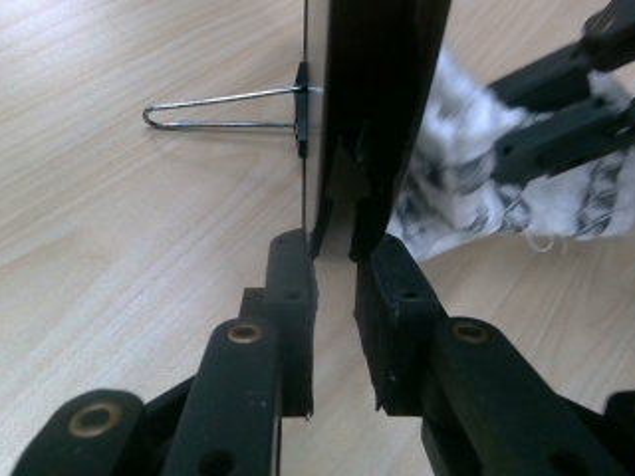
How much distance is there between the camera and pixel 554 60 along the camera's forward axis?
15.1 cm

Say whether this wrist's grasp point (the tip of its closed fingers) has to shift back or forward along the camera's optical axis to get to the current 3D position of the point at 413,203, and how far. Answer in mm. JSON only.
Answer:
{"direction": "forward", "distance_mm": 43}

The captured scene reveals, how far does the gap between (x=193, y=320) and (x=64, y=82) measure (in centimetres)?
13.0

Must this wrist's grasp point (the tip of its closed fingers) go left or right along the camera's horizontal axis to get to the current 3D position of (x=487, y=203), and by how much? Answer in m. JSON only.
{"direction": "right", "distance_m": 0.055}

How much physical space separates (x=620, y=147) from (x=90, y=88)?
0.699ft

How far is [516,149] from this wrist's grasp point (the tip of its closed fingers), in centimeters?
7.5

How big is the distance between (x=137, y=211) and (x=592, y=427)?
166 millimetres

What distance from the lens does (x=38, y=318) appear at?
150mm

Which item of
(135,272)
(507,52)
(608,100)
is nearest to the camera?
(608,100)

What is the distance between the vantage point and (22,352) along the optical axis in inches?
5.70

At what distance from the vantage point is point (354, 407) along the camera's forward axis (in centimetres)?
16.6

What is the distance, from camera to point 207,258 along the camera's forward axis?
176 millimetres

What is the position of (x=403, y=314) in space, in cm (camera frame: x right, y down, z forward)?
(1.5, 1.3, 7.5)

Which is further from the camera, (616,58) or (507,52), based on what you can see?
(507,52)

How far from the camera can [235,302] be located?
0.562 feet

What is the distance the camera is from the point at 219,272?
0.175 meters

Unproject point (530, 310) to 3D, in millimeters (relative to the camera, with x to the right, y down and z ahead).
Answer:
(98, 33, 204)

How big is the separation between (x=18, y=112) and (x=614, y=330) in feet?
0.955

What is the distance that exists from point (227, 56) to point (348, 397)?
0.585 ft

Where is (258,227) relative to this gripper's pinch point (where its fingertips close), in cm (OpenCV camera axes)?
(-2.9, -1.2, 7.4)

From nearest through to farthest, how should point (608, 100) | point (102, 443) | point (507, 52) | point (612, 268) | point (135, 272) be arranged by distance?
point (102, 443) → point (608, 100) → point (135, 272) → point (612, 268) → point (507, 52)

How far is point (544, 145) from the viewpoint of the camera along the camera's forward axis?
0.454 ft

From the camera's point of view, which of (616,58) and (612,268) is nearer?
(616,58)

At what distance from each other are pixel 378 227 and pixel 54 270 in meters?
0.139

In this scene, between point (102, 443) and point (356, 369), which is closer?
point (102, 443)

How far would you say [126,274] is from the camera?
165 millimetres

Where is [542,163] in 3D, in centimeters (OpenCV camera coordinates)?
(7.3, -2.4, 14.3)
